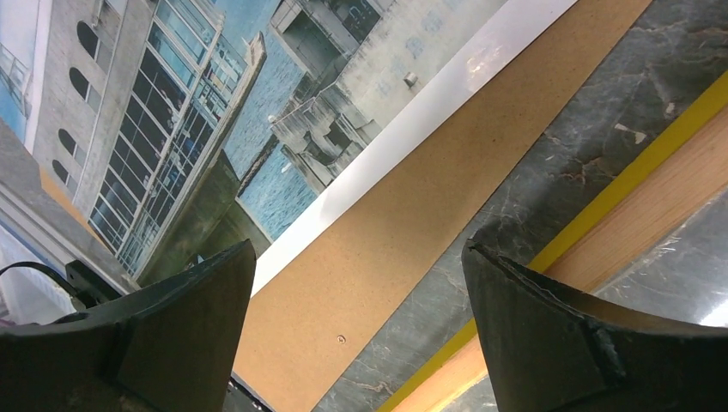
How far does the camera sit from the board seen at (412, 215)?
approx. 16.1 cm
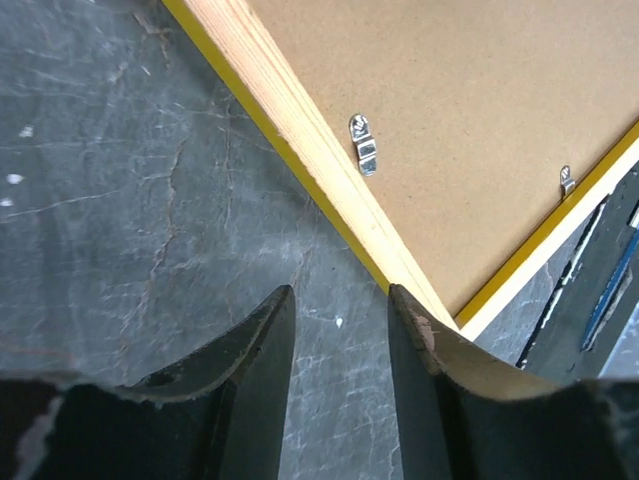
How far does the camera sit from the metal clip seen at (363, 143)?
approx. 16.0 cm
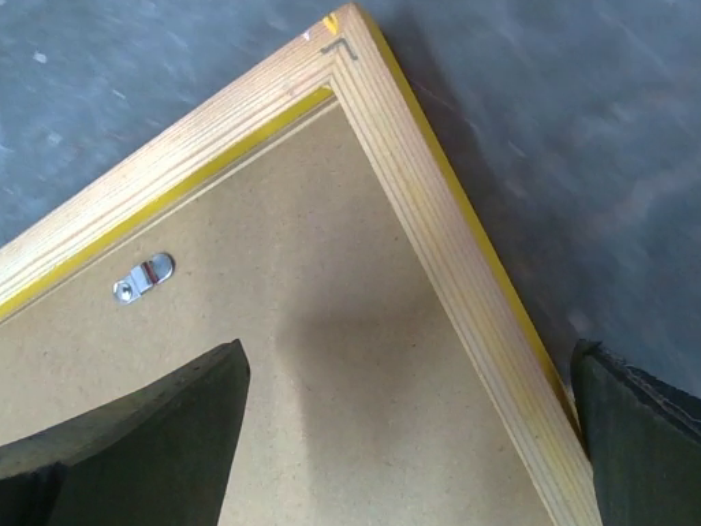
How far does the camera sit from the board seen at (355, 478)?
approx. 16.6 cm
